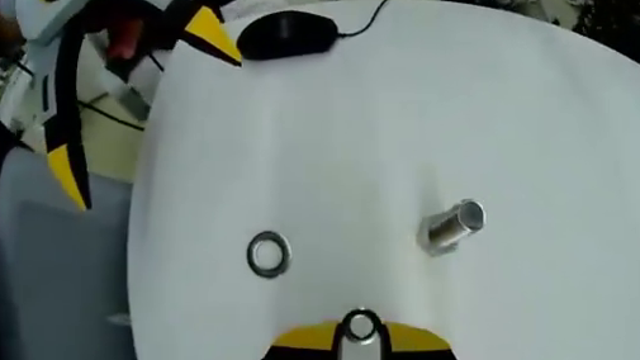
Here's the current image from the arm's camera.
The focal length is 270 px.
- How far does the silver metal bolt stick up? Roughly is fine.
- 7 cm
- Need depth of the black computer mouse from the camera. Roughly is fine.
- 23 cm
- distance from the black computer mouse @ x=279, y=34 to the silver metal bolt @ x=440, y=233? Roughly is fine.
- 24 cm
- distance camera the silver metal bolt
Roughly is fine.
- 16 cm
